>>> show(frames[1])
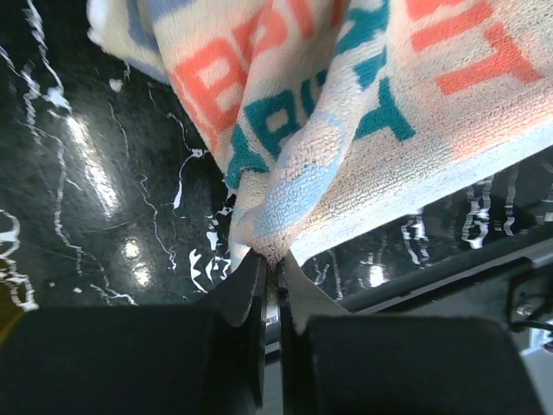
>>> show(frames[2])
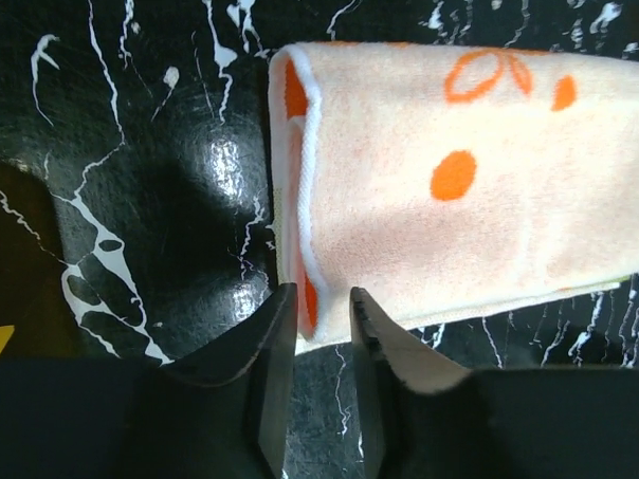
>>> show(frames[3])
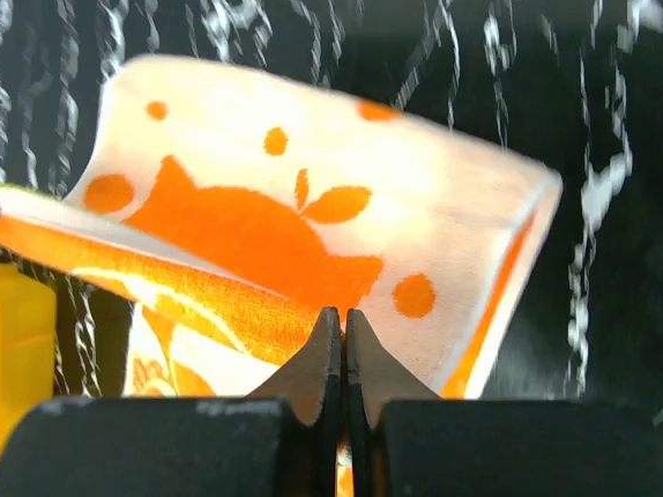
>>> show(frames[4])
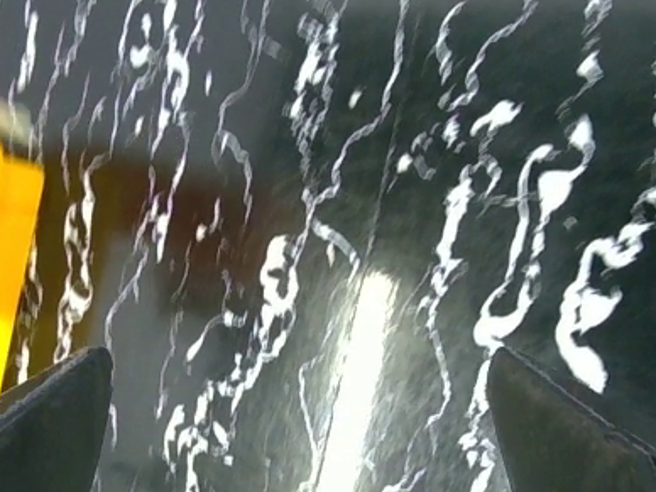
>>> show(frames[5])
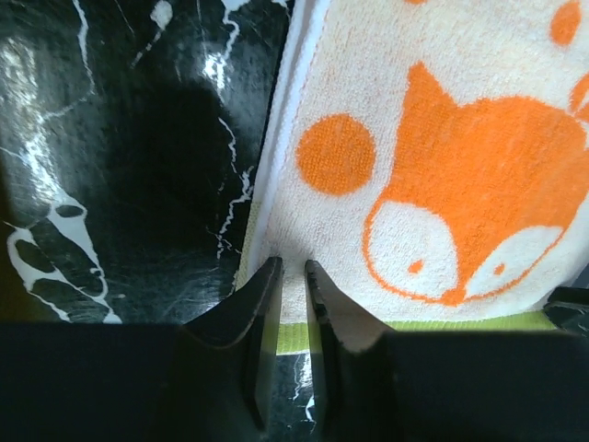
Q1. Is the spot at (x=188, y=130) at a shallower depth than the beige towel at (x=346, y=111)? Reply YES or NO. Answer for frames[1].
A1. NO.

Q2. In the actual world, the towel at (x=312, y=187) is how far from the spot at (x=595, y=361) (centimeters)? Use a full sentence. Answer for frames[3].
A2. Between the towel at (x=312, y=187) and the spot at (x=595, y=361), the distance is 15.4cm.

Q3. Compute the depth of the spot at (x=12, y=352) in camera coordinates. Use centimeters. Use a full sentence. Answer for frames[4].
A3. The spot at (x=12, y=352) lies at roughly 47.6cm from the camera.

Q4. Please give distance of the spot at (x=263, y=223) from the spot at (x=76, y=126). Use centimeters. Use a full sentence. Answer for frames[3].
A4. Going straight from the spot at (x=263, y=223) to the spot at (x=76, y=126) covers 22.1cm.

